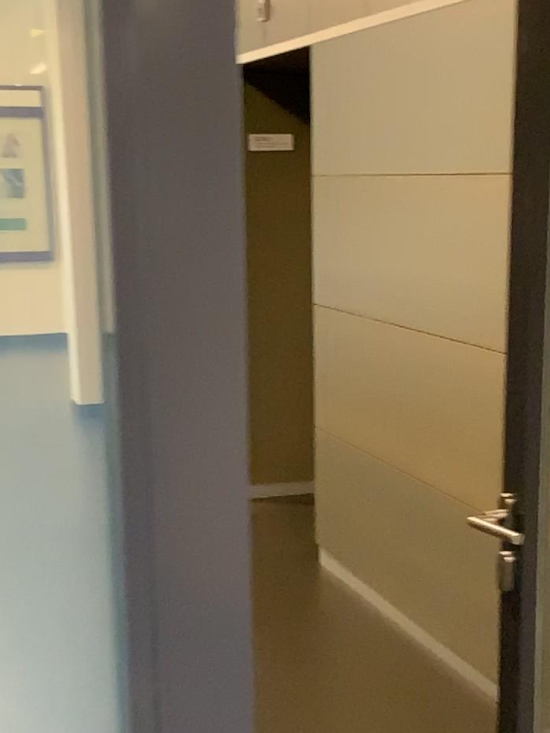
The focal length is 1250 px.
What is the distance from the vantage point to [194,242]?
828mm

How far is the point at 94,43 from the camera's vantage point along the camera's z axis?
0.82 meters

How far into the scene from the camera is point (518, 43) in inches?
77.3

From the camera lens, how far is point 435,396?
4029 mm

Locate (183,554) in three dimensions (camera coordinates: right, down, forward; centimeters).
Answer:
(-6, 13, 87)

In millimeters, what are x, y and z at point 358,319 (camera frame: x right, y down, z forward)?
(322, -178, 4791)

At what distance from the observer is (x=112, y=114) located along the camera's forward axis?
819 mm

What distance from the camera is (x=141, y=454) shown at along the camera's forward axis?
85cm

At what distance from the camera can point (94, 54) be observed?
0.82 meters

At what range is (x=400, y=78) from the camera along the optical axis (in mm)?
4239

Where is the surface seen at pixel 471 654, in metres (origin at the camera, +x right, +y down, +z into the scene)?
(0.62, 0.92, 3.95)

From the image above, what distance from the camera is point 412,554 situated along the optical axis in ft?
14.1
